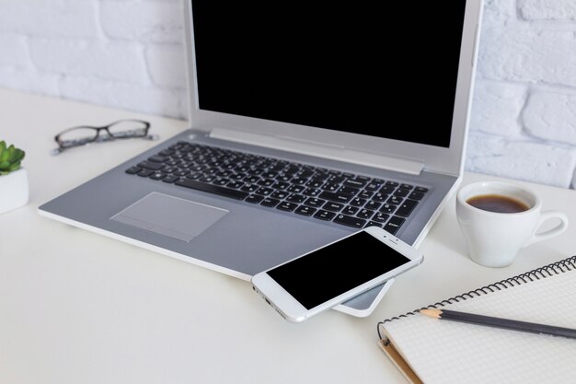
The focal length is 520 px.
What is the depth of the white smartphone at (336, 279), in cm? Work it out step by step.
Edges: (268, 303), (407, 243)
Physical size across the line of sight ≈ 14.6 cm
Size in pixels = √((407 - 268)² + (303 - 243)²) = 151 px
Depth = focal length · physical size / size in pixels = 520 · 14.6 / 151 = 50.3 cm
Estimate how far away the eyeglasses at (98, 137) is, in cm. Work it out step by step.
Edges: (54, 141), (150, 127)
Physical size across the line of sight ≈ 17.5 cm
Size in pixels = √((150 - 54)² + (141 - 127)²) = 97 px
Depth = focal length · physical size / size in pixels = 520 · 17.5 / 97 = 93.8 cm
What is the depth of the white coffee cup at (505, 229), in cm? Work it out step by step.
Edges: (458, 223), (569, 223)
Physical size across the line of sight ≈ 11.4 cm
Size in pixels = 569 - 458 = 111 px
Depth = focal length · physical size / size in pixels = 520 · 11.4 / 111 = 53.4 cm
